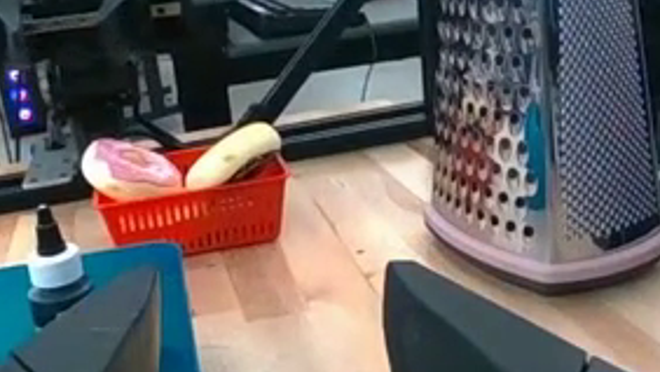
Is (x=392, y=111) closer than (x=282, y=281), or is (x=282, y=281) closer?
(x=282, y=281)

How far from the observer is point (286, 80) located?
2.490 ft

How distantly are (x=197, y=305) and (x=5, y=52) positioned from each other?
0.235 metres

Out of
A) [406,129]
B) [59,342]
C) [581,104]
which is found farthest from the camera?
[406,129]

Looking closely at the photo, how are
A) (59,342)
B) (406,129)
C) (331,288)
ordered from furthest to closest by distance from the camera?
(406,129) → (331,288) → (59,342)

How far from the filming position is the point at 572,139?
46.5cm

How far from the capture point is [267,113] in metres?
0.761

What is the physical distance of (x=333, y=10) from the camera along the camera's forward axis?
0.755 metres

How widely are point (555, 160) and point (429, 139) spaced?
34.6cm

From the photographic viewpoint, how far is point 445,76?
20.70 inches

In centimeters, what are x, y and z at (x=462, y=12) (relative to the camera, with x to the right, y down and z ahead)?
(8.1, -11.0, 49.4)

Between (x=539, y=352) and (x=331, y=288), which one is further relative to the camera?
(x=331, y=288)

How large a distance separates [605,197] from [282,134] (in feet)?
1.323

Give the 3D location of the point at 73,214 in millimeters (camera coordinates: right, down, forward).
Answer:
(-244, 27, 697)

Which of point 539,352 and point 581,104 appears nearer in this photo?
point 539,352

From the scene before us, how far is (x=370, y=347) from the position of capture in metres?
0.452

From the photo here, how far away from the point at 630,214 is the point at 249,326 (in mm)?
242

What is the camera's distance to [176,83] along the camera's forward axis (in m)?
1.074

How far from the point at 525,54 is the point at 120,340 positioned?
0.414 m

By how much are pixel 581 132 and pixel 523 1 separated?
8.3cm

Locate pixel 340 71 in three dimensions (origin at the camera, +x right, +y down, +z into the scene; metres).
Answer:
(0.011, -0.162, 1.078)

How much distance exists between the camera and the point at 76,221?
67.6 cm

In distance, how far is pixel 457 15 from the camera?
50.1 cm
